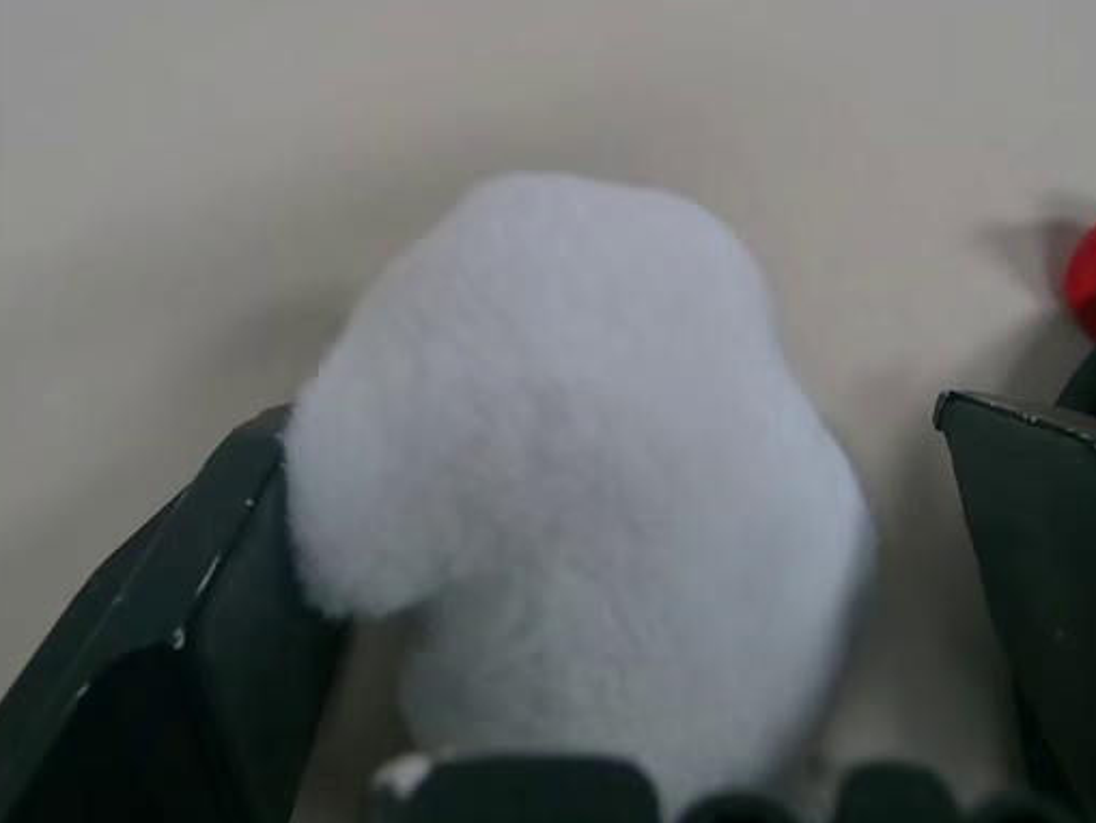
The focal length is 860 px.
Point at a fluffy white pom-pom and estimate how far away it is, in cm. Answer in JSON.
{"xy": [584, 475], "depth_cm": 6.9}
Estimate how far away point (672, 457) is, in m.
0.07
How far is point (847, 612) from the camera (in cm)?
8.3
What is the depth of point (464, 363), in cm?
7.0
